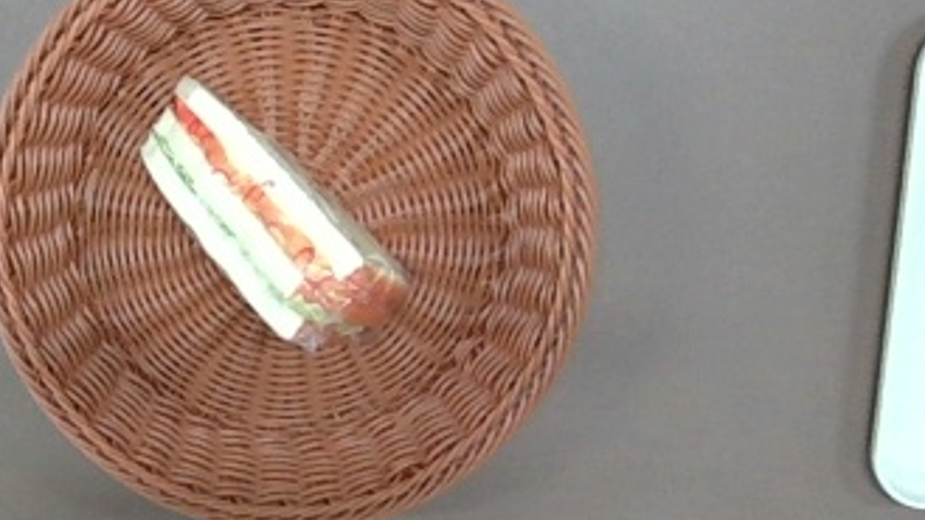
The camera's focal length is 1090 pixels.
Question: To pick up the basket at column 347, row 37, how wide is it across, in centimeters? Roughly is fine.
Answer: About 29 centimeters.

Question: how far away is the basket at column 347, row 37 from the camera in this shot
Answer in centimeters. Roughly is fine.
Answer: About 53 centimeters.

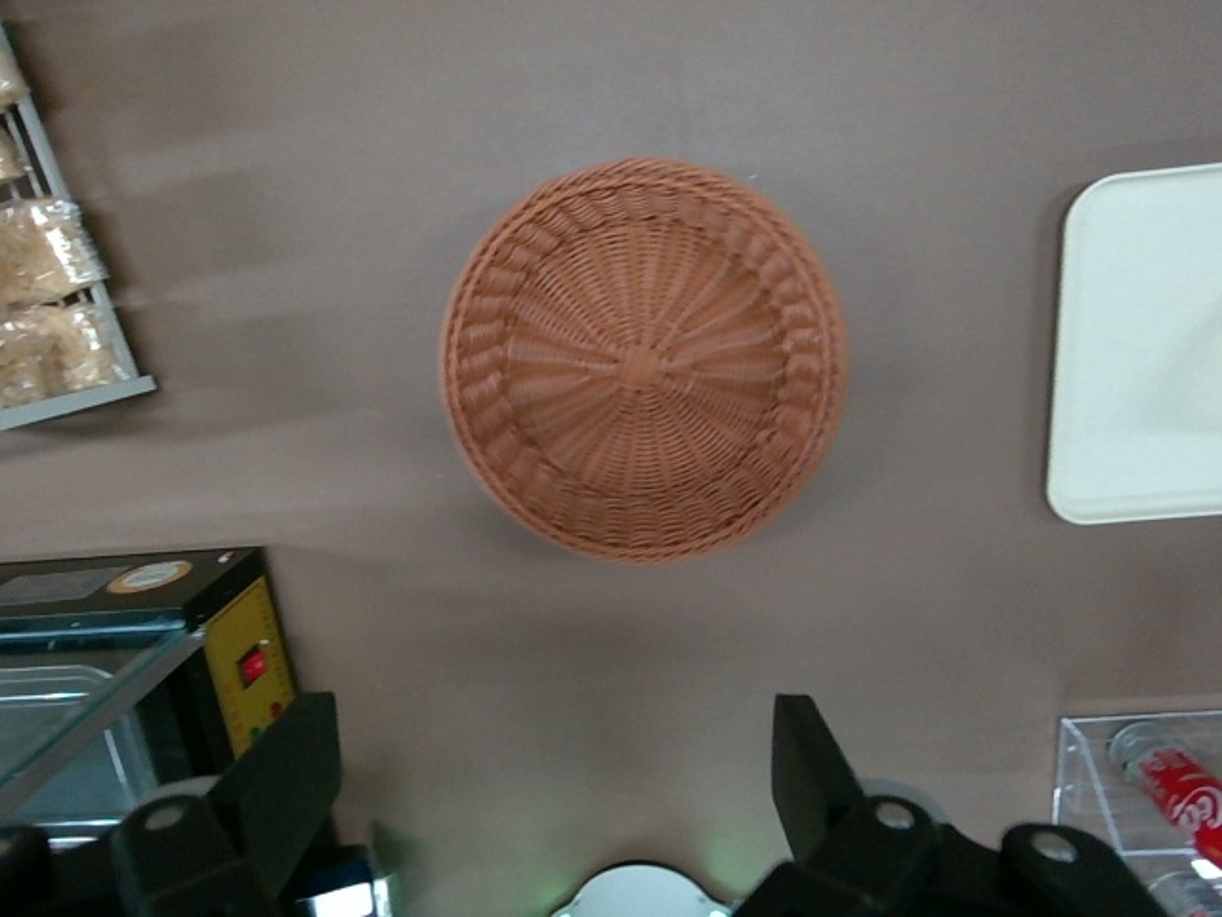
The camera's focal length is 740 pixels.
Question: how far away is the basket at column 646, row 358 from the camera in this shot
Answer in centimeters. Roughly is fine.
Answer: About 58 centimeters.

